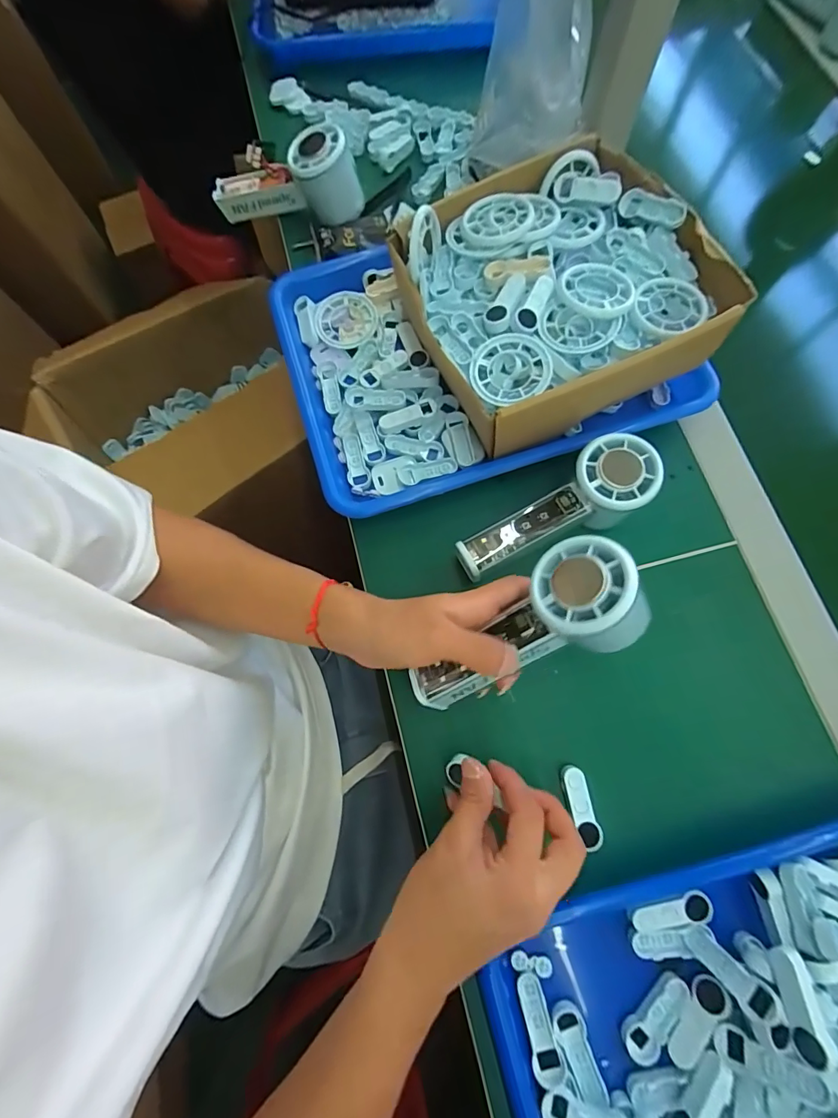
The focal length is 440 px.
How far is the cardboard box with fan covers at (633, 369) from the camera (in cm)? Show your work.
Opposite edges: (428, 354), (700, 218)
Real span ≈ 24.7 cm
Span in pixels = √((700 - 428)² + (354 - 218)²) = 304 px
Depth = focal length × real span / span in pixels = 440 × 24.7 / 304 = 35.8 cm
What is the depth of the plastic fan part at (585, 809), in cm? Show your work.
Opposite edges: (567, 765), (595, 853)
Real span ≈ 6.3 cm
Span in pixels = √((595 - 567)² + (853 - 765)²) = 92 px
Depth = focal length × real span / span in pixels = 440 × 6.3 / 92 = 30.1 cm
